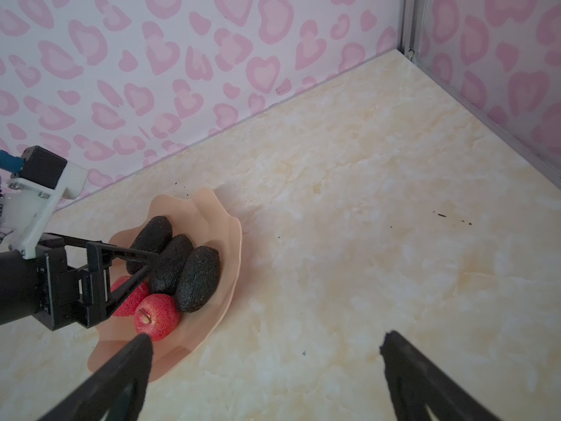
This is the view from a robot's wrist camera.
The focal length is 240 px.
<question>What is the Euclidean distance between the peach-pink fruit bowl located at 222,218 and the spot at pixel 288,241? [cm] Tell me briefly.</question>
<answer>Around 10.5 cm, point to point.</answer>
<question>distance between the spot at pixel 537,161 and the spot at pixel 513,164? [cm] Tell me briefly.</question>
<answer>Straight line: 9.5 cm.</answer>
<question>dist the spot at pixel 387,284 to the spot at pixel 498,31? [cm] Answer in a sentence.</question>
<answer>It comes to 37.0 cm.</answer>
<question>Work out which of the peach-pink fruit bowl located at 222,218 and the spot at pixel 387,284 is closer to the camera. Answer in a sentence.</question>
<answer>The spot at pixel 387,284 is nearer.</answer>
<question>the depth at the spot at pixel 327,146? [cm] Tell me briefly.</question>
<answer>Somewhere near 41.6 cm.</answer>
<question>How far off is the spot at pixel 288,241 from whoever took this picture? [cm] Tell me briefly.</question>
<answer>Maybe 34.5 cm.</answer>
